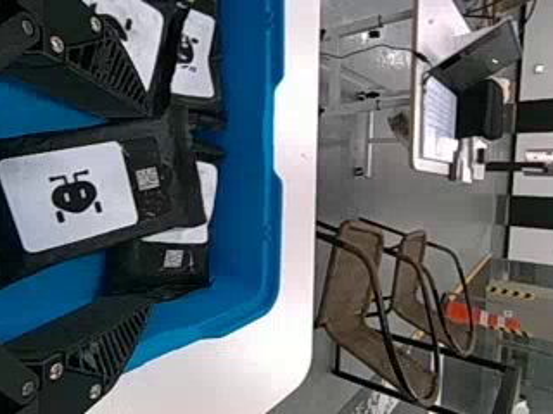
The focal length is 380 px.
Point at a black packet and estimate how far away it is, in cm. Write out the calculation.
Position in the image: (80, 190)
Opposite edges: (74, 131), (93, 251)
Size in the image = √((93 − 74)² + (251 − 131)²) = 121 px
Physical size ≈ 7.5 cm
Depth = focal length × physical size / size in the image = 380 × 7.5 / 121 = 23.6 cm
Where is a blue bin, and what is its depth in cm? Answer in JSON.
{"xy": [12, 111], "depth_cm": 22.2}
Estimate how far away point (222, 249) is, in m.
0.348
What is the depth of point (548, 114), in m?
8.477
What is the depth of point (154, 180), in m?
0.267
